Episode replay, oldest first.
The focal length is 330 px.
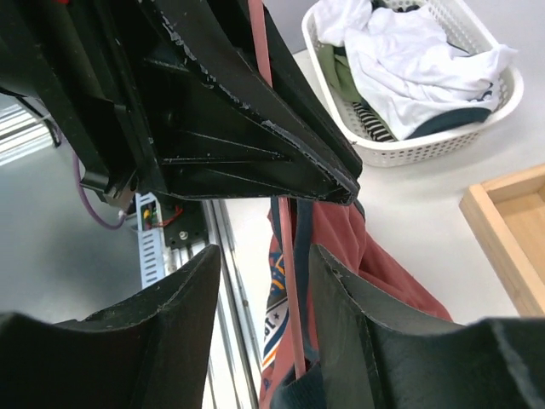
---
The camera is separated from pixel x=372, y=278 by 40.5 cm.
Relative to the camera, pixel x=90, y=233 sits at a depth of 58.2 cm.
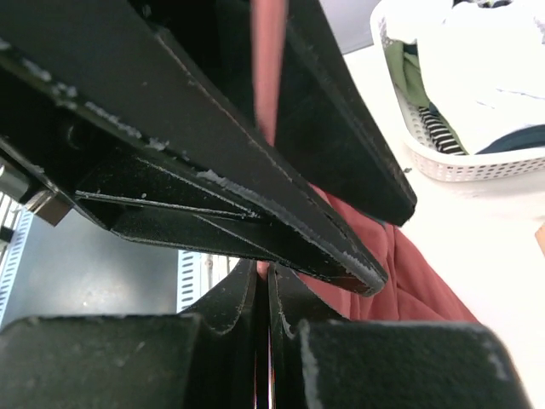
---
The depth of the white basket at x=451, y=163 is 37.0 cm.
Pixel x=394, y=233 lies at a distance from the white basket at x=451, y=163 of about 10.6 cm.
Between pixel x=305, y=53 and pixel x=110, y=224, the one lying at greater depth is pixel x=110, y=224.
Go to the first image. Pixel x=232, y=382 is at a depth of 41.8 cm.
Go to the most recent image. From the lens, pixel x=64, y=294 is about 55.7 cm away.
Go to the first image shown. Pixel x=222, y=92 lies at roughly 9.3 cm from the camera.
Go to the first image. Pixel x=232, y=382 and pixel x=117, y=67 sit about 41.9 cm from each other.
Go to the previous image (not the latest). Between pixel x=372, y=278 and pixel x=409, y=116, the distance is 22.0 cm.
